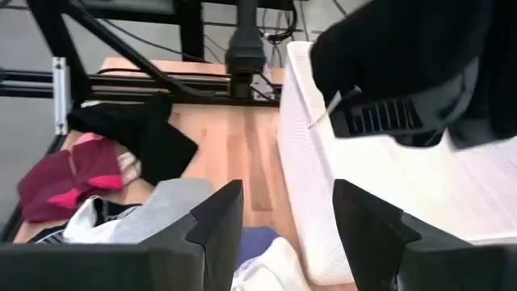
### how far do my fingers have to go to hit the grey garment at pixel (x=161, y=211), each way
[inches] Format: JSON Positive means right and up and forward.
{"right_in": -5.8, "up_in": -5.9, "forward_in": 8.1}

